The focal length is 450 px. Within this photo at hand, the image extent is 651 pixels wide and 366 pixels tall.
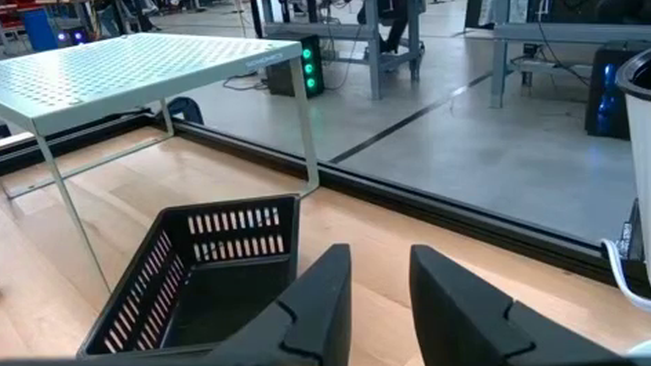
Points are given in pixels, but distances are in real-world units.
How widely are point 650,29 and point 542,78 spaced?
1183mm

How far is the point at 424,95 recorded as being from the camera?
349.0cm

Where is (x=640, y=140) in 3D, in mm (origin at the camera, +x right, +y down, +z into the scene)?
(115, -16, 158)

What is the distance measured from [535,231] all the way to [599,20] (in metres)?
2.545

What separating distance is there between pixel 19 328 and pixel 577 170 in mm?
2344

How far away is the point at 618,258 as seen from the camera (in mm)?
275

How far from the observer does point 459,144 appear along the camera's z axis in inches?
102.03

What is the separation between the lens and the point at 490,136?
2.668 meters

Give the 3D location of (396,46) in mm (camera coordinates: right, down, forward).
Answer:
(568, -1086, 3552)

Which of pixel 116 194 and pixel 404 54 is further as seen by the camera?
pixel 404 54

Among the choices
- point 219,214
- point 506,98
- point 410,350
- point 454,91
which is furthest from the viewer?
point 454,91

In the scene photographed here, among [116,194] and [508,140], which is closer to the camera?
[116,194]

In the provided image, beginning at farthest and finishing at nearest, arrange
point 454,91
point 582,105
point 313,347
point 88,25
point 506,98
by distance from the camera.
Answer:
point 88,25, point 454,91, point 506,98, point 582,105, point 313,347

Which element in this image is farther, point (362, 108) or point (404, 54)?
point (404, 54)

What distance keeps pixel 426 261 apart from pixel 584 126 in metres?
2.991

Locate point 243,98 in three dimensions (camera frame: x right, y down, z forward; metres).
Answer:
(-0.681, -0.702, 3.781)

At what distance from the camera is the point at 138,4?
4.164m

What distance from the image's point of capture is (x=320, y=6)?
364.6 centimetres

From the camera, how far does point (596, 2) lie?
231.8cm

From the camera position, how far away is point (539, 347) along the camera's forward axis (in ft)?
0.195

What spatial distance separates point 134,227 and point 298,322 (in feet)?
1.413

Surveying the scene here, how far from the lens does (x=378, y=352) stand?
0.278 meters

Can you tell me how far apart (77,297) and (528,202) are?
1.924 m
